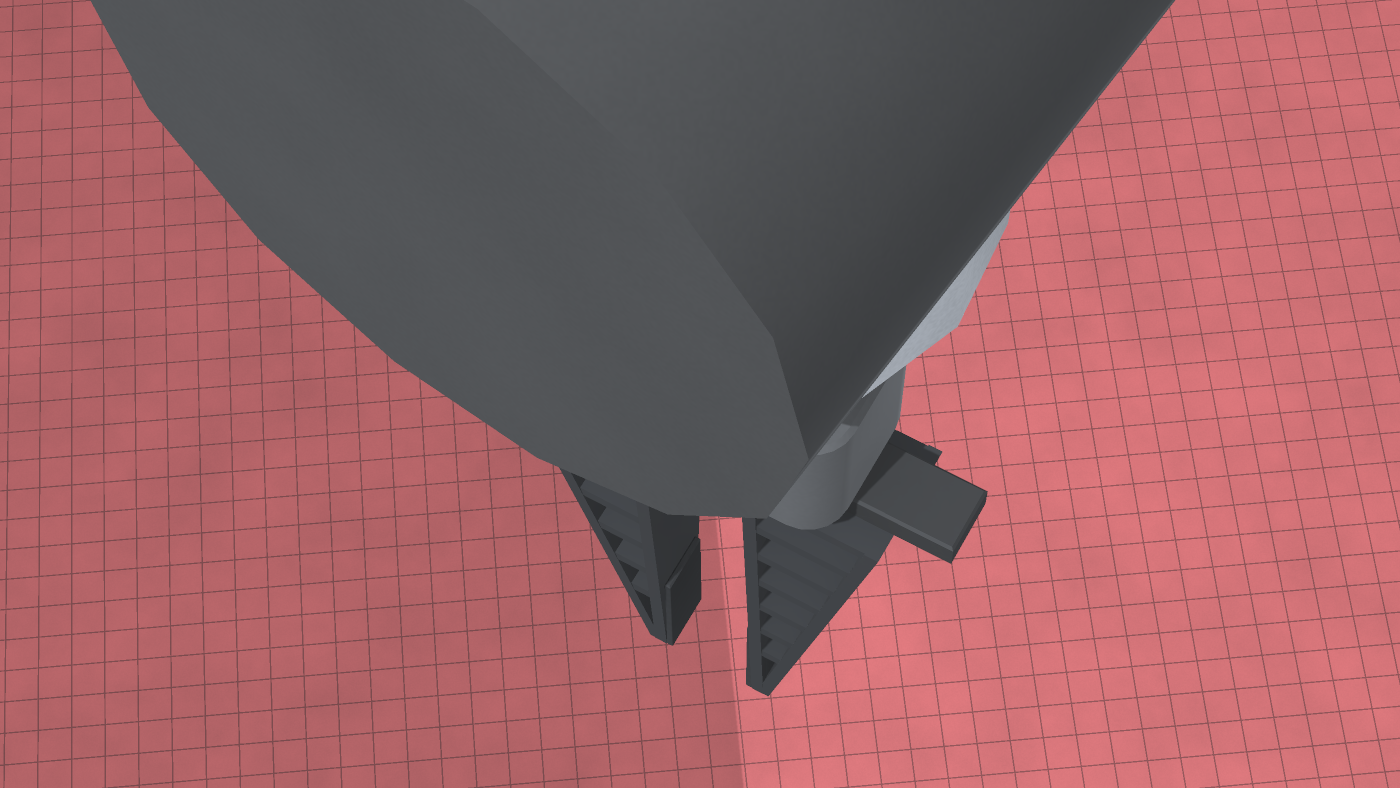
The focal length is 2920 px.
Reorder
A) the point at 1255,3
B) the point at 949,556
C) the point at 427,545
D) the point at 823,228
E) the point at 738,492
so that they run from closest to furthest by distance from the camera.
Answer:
1. the point at 823,228
2. the point at 738,492
3. the point at 949,556
4. the point at 427,545
5. the point at 1255,3

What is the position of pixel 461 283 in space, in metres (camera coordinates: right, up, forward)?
(-0.029, 0.013, 0.355)

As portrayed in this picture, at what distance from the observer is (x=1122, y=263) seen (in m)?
1.807

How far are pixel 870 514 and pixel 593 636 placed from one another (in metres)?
1.224

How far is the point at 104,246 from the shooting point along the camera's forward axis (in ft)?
5.939

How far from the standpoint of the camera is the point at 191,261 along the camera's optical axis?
1.806 metres

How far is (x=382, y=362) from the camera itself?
1776 mm

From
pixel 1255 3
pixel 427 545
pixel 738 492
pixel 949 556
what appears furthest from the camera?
pixel 1255 3

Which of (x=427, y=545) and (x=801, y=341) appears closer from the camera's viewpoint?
(x=801, y=341)

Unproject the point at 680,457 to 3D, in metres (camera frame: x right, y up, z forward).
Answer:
(-0.002, -0.008, 0.353)

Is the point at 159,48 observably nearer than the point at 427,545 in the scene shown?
Yes

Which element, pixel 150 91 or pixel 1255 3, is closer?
pixel 150 91

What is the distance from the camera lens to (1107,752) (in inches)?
65.67

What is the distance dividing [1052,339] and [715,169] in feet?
4.916

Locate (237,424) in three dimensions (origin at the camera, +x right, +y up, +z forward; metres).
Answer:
(-0.278, -0.018, 1.757)

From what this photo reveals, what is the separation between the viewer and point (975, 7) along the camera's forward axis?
0.320 metres

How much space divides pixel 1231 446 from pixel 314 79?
4.809 feet

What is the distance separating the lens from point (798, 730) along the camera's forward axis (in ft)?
5.490

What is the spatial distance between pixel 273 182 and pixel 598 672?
1.333 metres

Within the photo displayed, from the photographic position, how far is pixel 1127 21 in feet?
1.140

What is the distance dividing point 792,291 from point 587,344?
4.2 cm

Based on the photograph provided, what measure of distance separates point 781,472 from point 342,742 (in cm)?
136.4

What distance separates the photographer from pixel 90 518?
68.12 inches
